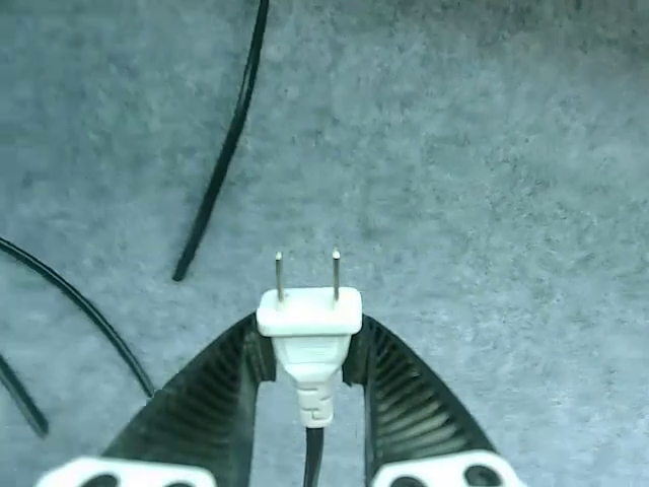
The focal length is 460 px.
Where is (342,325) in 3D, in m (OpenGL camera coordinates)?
(0.001, -0.020, -0.116)

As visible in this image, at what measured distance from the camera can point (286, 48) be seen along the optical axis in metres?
0.206

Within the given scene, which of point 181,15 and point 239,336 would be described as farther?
point 181,15

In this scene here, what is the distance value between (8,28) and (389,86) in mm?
164

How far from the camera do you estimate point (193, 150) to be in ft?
0.654

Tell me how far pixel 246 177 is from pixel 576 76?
0.555 feet

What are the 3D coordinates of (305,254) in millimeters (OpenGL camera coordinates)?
(-14, -4, -206)

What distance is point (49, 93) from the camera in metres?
0.191

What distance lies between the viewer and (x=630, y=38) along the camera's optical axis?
0.233m

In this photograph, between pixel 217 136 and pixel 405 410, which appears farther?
pixel 217 136

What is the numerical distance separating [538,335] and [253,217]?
0.148m

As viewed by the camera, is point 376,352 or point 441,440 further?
point 376,352

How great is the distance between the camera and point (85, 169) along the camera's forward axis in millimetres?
193

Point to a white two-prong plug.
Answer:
[309,309]

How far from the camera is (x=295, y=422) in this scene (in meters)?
0.205

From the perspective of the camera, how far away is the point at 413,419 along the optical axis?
0.089 meters

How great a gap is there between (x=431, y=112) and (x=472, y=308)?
3.74 inches

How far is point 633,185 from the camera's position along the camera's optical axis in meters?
0.232
